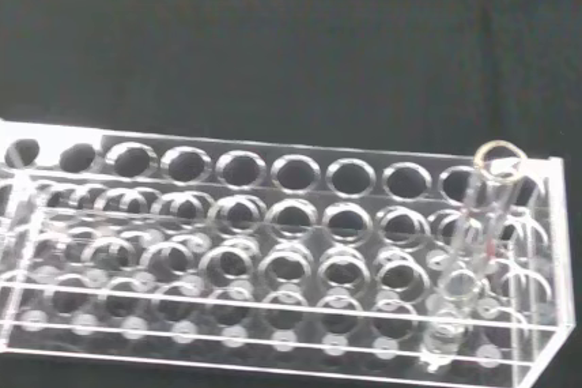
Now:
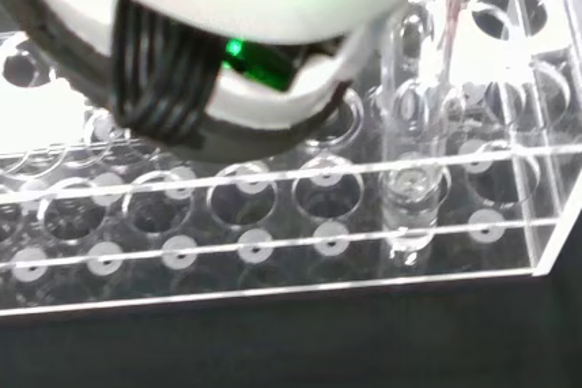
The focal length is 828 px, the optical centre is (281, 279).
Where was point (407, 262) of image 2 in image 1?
[431, 371]
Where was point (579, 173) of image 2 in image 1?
[550, 340]
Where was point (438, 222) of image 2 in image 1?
[457, 352]
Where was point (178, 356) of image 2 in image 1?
out of view
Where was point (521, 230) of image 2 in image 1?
[510, 366]
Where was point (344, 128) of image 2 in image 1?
[407, 282]
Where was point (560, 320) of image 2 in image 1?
out of view
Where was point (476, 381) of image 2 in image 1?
out of view
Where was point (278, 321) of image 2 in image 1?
out of view
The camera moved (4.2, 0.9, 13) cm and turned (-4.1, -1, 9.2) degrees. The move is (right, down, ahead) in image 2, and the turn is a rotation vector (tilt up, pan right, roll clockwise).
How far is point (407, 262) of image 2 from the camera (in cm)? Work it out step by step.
Same point in image 1: (431, 371)
Lens distortion: small
With the camera's turn undone = (431, 371) rotated by (4.1, 1, -9.2) degrees = (453, 286)
Disparity in x = 453 - 407 = 46 px
Pixels from centre = 453 - 281 = 172 px
Depth = (focal length * move right - pixels from centre * move ahead) / disparity = (828 * 4.2 - 172 * 13) / 46 = (3477.6 - 2236) / 46 = 1241.6 / 46 = 27.0 cm
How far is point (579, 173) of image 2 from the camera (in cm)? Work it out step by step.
Same point in image 1: (550, 340)
Lens distortion: small
With the camera's turn undone = (550, 340) rotated by (4.1, 1, -9.2) degrees = (567, 236)
Disparity in y = 236 - 173 = 63 px
Pixels from centre = 236 - 279 = -43 px
Depth = (focal length * move down - pixels from centre * move ahead) / disparity = (828 * 0.9 - (-43) * 13) / 63 = (745.2 - (-559)) / 63 = 1304.2 / 63 = 20.7 cm
